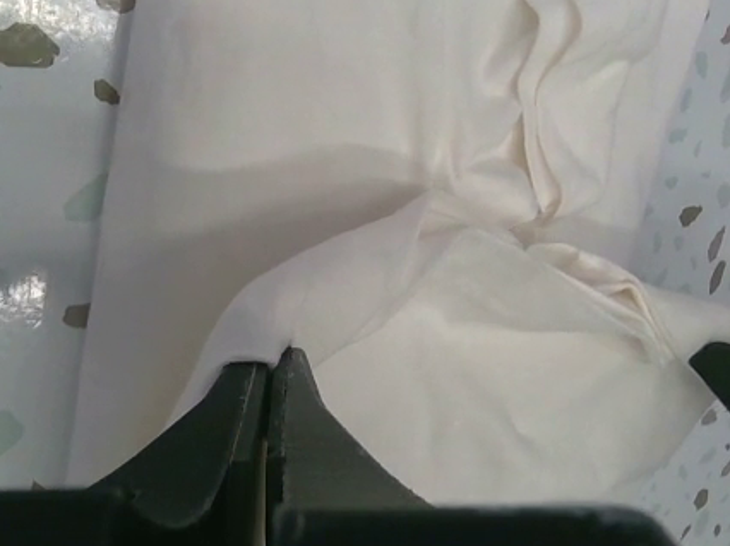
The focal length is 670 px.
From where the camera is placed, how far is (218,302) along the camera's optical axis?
7.67 inches

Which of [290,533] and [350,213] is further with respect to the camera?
[350,213]

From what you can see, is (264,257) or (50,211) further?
(264,257)

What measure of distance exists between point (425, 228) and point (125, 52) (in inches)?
4.06

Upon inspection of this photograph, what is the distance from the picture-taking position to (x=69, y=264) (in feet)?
0.579

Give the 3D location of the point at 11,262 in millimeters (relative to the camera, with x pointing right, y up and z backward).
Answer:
(-93, 3, -167)

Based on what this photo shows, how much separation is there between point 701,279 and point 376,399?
25.6 centimetres

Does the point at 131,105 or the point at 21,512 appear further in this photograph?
the point at 131,105

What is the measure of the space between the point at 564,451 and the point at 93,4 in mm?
232

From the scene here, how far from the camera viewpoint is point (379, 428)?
0.219 metres

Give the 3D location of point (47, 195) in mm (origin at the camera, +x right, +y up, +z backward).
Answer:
(-83, 20, -167)

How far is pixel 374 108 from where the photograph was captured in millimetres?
206

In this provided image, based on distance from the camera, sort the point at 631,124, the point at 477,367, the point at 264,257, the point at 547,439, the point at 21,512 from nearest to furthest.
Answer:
1. the point at 21,512
2. the point at 264,257
3. the point at 477,367
4. the point at 547,439
5. the point at 631,124

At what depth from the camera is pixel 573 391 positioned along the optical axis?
0.266m

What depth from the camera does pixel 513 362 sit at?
0.247 metres

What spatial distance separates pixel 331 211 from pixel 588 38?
11.6 centimetres

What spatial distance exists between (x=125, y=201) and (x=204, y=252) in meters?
0.027

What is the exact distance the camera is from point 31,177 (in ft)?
0.537

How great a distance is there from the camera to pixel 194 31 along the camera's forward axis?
0.552 ft

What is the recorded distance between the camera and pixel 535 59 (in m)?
0.234

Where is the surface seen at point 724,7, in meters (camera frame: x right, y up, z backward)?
(0.167, 0.124, -0.319)

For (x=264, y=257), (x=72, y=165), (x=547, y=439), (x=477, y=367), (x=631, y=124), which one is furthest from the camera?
(x=631, y=124)

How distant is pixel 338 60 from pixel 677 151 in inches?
8.33
